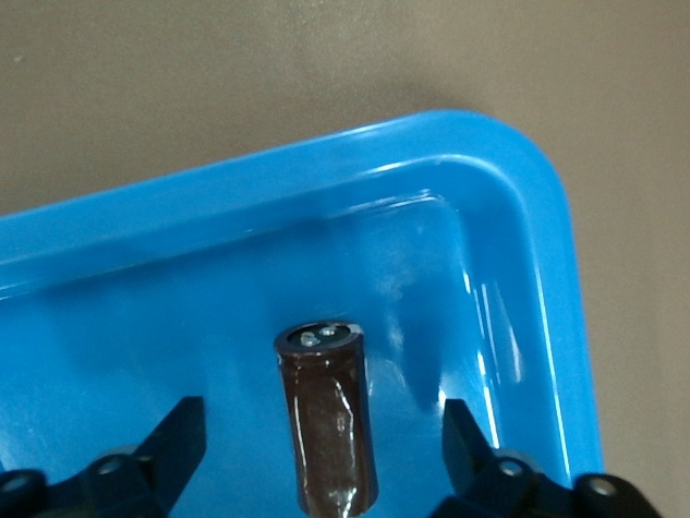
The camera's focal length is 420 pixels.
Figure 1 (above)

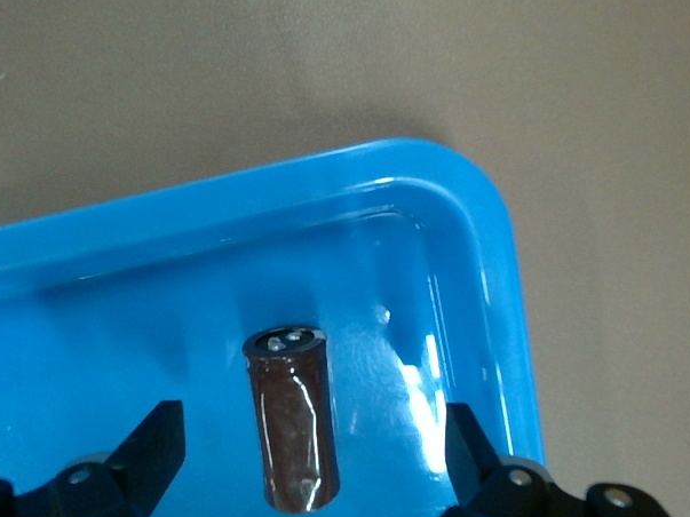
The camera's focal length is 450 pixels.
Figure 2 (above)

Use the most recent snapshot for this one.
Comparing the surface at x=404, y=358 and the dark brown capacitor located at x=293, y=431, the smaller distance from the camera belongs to the dark brown capacitor located at x=293, y=431.
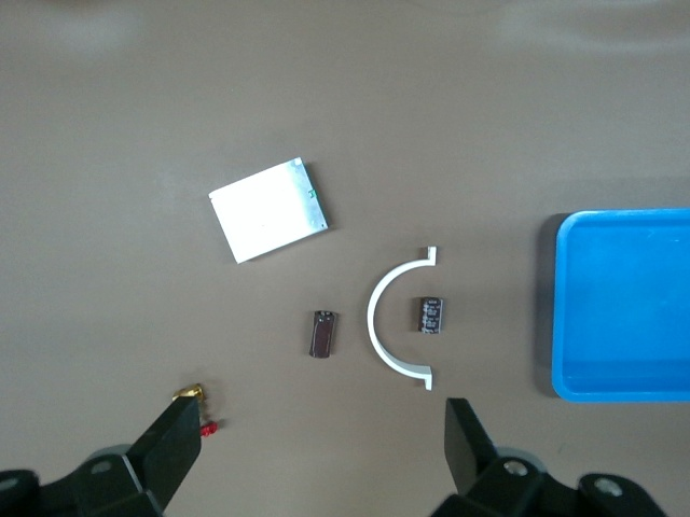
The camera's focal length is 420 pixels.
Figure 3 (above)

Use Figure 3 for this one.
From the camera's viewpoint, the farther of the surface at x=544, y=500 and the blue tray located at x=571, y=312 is the blue tray located at x=571, y=312.
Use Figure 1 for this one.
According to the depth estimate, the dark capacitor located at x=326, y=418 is 13 cm from the camera.
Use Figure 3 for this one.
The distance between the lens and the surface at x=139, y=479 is 11 cm.
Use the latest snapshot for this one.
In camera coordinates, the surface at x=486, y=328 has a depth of 60 cm.
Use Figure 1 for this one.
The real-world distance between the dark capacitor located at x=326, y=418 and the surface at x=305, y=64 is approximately 12 cm.
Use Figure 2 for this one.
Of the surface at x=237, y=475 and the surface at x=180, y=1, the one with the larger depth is the surface at x=237, y=475.
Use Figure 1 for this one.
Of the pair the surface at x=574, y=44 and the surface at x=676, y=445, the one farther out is the surface at x=676, y=445.
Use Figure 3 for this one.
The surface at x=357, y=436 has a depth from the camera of 62 cm.
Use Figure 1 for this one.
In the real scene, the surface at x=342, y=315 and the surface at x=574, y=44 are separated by 12 cm, point to point.
